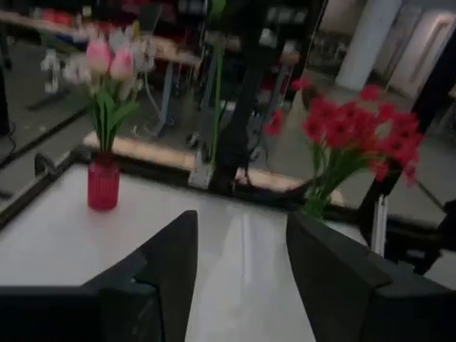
| the red vase at pixel (x=104, y=172) span across | 55 mm. |
| shallower of the pink tulip bud at pixel (x=98, y=51) and the red vase at pixel (x=104, y=172) | The pink tulip bud. |
| estimated width of the pink tulip bud at pixel (x=98, y=51) | 32 mm. |
